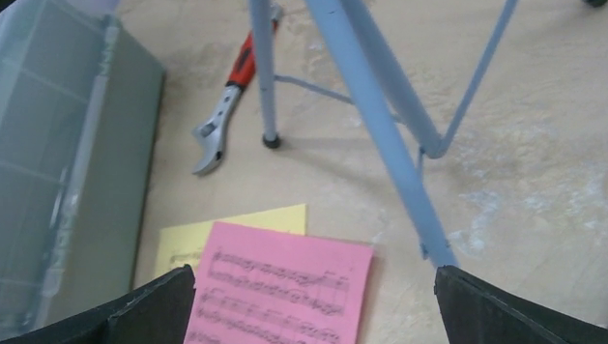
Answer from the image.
Of the pages at pixel x=281, y=312 and pixel x=321, y=89, which sits deeper in the scene?
A) the pages at pixel x=281, y=312
B) pixel x=321, y=89
B) pixel x=321, y=89

Of pixel x=188, y=72 and pixel x=576, y=14, which sits deeper in the scene?
A) pixel x=576, y=14
B) pixel x=188, y=72
B) pixel x=188, y=72

Of pixel x=13, y=87 and pixel x=472, y=131, which sits deeper in the scene?
A) pixel x=13, y=87
B) pixel x=472, y=131
A) pixel x=13, y=87

Of pixel x=83, y=264 and pixel x=451, y=312, which sits deeper in the scene?
A) pixel x=451, y=312
B) pixel x=83, y=264
B) pixel x=83, y=264

Measure the pages at pixel x=281, y=312 to pixel x=472, y=131, straight line.
A) 24.5cm
B) 85.6cm
C) 13.1cm
D) 45.8cm
A) 24.5cm

